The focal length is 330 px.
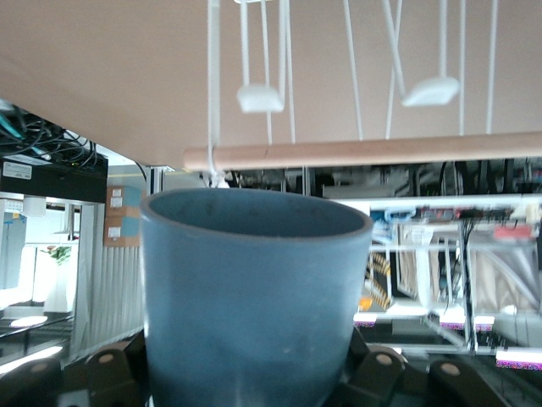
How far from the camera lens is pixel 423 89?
0.143 m

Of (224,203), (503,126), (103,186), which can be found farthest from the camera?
(103,186)

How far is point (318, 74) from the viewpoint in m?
0.433

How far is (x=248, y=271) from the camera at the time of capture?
0.252 ft

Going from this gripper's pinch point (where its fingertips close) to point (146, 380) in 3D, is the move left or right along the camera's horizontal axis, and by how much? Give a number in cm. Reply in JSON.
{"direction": "left", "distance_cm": 3.5}

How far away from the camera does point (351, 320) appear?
100mm

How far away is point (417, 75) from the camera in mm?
438

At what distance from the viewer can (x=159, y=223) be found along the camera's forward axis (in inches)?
3.23

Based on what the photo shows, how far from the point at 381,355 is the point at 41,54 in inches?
18.44

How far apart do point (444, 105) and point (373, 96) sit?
132mm

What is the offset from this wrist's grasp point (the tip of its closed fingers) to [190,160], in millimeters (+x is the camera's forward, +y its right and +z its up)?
(33, -40, 90)

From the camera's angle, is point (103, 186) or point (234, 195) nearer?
point (234, 195)

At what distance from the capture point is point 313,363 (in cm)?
9.0

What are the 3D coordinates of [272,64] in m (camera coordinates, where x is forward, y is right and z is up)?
(0.409, -0.002, 0.179)

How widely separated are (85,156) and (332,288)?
2.696ft

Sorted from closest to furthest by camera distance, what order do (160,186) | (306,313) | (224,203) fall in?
1. (306,313)
2. (224,203)
3. (160,186)

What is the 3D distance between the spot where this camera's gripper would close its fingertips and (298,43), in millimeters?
321

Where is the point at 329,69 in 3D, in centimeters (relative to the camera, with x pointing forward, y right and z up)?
(42.3, 7.2, 17.7)

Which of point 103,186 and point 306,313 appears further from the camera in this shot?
point 103,186

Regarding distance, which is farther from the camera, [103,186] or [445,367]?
[103,186]

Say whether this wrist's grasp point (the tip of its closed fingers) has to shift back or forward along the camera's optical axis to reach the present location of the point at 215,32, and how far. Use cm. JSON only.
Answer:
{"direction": "forward", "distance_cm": 5.7}

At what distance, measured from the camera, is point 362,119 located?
1.930 ft

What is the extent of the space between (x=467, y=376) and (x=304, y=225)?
0.074 m

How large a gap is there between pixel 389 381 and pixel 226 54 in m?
0.381

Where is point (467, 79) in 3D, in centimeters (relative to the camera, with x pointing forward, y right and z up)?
(45.0, 26.7, 17.7)

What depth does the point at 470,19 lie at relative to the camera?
1.081 ft

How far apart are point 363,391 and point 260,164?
0.135m
